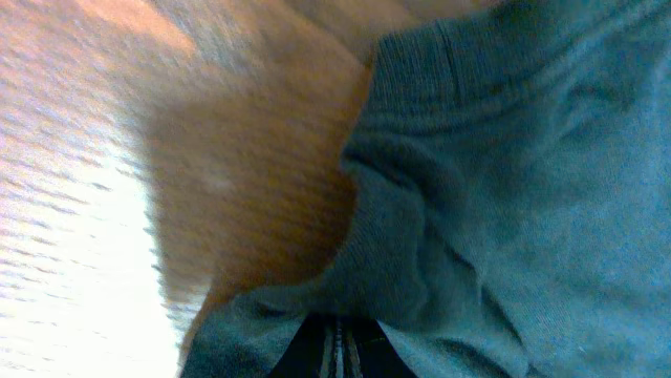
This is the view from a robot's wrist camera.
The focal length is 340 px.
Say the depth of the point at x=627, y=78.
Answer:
9.3 centimetres
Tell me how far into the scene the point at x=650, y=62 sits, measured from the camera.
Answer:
9.4 centimetres
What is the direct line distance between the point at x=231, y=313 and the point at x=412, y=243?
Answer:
5.2 centimetres
